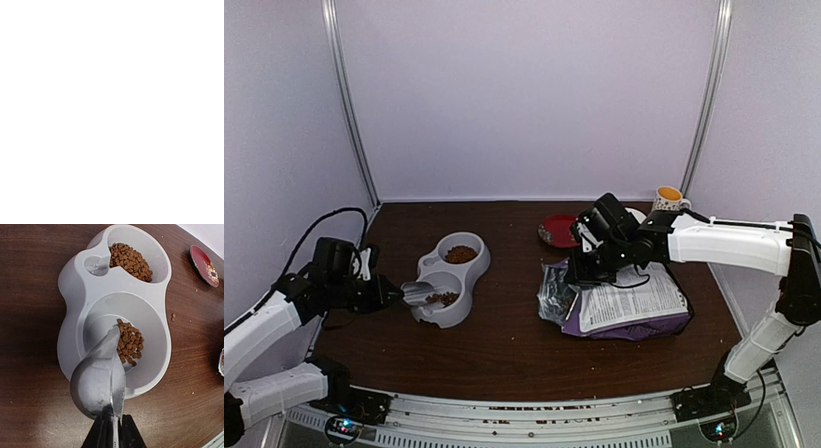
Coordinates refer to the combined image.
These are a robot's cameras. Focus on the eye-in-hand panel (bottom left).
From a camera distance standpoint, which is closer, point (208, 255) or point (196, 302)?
point (196, 302)

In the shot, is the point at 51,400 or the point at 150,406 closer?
the point at 51,400

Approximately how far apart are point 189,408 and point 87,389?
28.4 cm

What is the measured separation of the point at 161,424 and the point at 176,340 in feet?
0.540

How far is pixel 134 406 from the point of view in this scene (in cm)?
22.8

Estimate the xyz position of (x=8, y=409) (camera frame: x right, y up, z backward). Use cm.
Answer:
(-13.1, -9.1, -15.3)

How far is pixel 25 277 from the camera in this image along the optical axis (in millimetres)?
195

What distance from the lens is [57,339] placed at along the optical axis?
0.200 m

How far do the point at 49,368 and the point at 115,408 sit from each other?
0.128 meters

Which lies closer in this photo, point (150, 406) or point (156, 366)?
point (156, 366)

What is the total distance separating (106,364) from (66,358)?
94mm

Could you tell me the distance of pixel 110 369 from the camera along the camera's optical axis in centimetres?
9.8

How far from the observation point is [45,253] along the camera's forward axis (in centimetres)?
21.6

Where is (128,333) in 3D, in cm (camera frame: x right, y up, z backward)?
(2.4, 0.5, -23.8)

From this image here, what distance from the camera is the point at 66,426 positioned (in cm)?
18.1

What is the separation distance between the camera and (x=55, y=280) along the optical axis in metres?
0.215

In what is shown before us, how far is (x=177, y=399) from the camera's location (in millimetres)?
270
